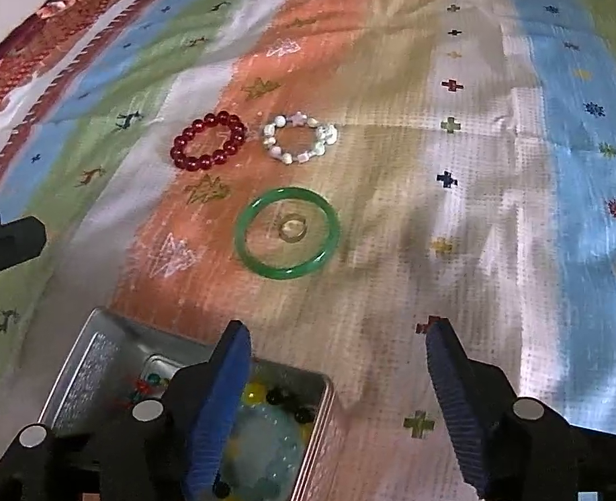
Say the depth of point x=399, y=209. 0.29 meters
Where along the depth axis is point x=116, y=96, counting from the camera? 0.45 meters
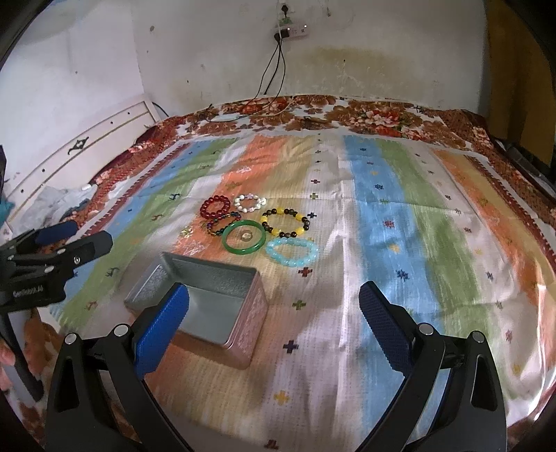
Say the depth of point x=116, y=281. 0.29 meters
Where along the depth axis is point x=174, y=314, counting from the camera? 0.09 meters
